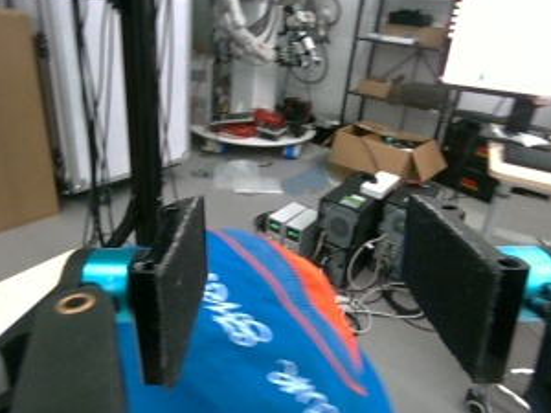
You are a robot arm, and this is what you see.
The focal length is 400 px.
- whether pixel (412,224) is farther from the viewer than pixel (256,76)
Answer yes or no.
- No
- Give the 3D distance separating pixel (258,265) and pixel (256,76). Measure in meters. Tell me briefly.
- approx 2.83 m
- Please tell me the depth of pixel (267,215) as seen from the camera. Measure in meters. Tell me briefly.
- Its depth is about 2.15 m.
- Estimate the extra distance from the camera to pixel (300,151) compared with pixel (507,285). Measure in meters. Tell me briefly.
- By about 3.07 m.
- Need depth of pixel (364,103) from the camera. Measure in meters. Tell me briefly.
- It's 3.24 m away.
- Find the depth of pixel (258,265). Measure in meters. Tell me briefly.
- I'd say 0.19 m.
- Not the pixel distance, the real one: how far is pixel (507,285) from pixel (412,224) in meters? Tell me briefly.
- 0.04 m
